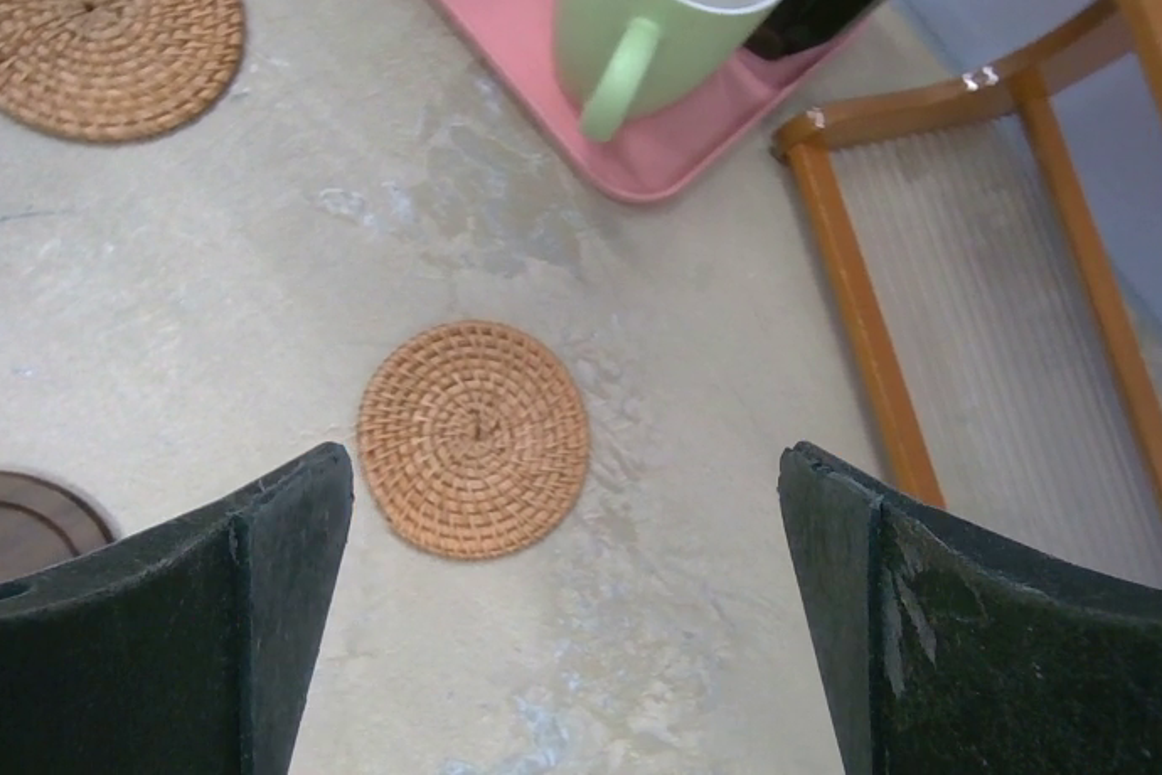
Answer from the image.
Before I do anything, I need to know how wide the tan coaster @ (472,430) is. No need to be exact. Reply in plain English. A grasp on the tan coaster @ (472,430) requires a jaw opening of about 96 mm.
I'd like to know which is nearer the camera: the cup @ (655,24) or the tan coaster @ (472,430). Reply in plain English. Of the cup @ (655,24) and the tan coaster @ (472,430), nearest the camera position is the cup.
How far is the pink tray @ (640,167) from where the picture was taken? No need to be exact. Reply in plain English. The range from the camera to the pink tray @ (640,167) is 350 mm.
